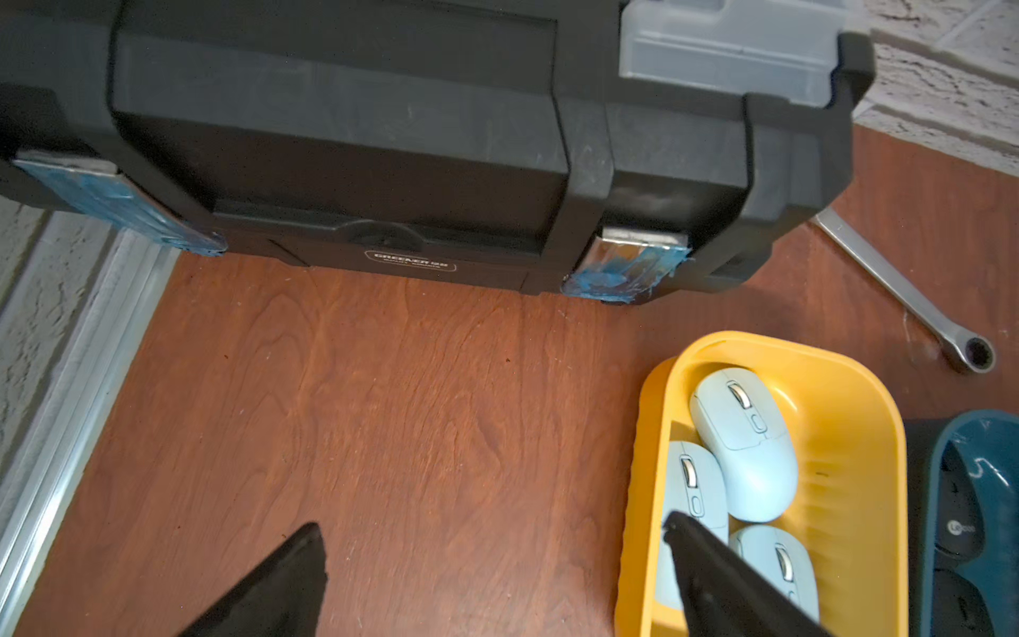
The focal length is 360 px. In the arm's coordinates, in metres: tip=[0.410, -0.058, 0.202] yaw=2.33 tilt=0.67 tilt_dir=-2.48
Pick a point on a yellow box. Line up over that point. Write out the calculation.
Yellow box: at (844, 516)
Spot straight below the gripper: (485, 440)
Offset right in the image ~ 0.259 m
Offset up in the image ~ -0.049 m
Image right, in the arm's axes = (cos(yaw), sin(yaw)) = (cos(2.33), sin(2.33)) = (-0.688, 0.725)
Image up, in the arm's axes = (-sin(yaw), cos(yaw)) = (-0.725, -0.688)
Move = offset right * image right + offset up * image up = 0.259 * (-0.688, 0.725) + (-0.049) * (-0.725, -0.688) = (-0.143, 0.221) m
New position = tip + move = (0.410, -0.058) + (-0.143, 0.221) = (0.267, 0.163) m
Distance to move = sqrt((-0.143)**2 + 0.221**2) = 0.263 m
Already lined up (within 0.02 m)? 0.263 >= 0.02, so no
